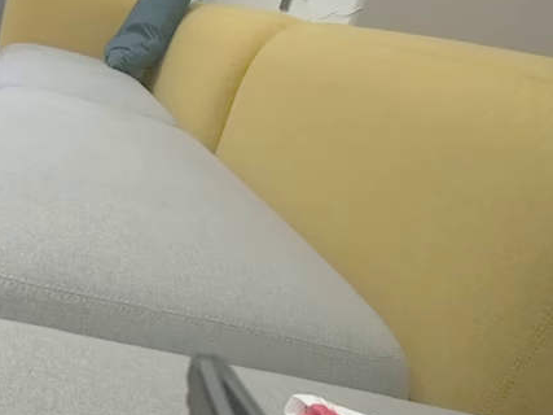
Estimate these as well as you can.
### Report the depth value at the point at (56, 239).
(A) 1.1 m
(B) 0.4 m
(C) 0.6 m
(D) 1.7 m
C

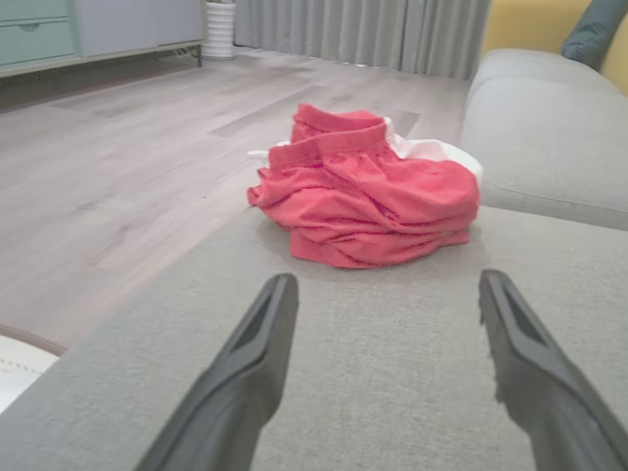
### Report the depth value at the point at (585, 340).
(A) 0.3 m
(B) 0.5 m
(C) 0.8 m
A

